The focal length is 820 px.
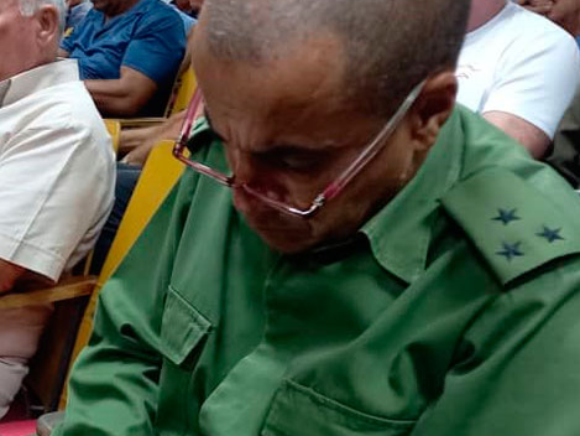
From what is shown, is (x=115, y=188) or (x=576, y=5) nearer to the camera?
(x=115, y=188)

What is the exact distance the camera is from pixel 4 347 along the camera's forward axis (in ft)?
5.35

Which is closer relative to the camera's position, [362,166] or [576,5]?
[362,166]

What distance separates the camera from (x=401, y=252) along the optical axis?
0.77 metres

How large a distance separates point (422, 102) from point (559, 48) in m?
1.59

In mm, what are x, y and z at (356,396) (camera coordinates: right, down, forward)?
(59, 161, 746)

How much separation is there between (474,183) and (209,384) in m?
0.37

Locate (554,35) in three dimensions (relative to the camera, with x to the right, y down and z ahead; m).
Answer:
(0.64, -0.44, 2.19)

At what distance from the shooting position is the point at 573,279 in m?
0.68

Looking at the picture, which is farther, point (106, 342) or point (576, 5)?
point (576, 5)

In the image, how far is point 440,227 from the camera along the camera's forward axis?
2.52 feet

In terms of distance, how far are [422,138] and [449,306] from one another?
0.15 m

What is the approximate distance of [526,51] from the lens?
216 cm

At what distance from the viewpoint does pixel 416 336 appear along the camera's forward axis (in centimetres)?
73

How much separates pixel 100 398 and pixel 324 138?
521 millimetres

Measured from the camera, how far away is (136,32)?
3.74 metres

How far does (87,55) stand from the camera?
387 centimetres

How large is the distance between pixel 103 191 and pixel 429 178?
983mm

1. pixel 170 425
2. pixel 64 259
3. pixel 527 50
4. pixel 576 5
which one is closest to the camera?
pixel 170 425

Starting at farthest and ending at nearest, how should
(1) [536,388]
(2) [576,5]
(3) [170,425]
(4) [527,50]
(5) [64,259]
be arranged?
1. (2) [576,5]
2. (4) [527,50]
3. (5) [64,259]
4. (3) [170,425]
5. (1) [536,388]

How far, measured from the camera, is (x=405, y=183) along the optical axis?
2.60ft

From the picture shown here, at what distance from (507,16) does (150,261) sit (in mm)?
1481

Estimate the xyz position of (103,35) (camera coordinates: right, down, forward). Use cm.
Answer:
(-88, -86, 389)
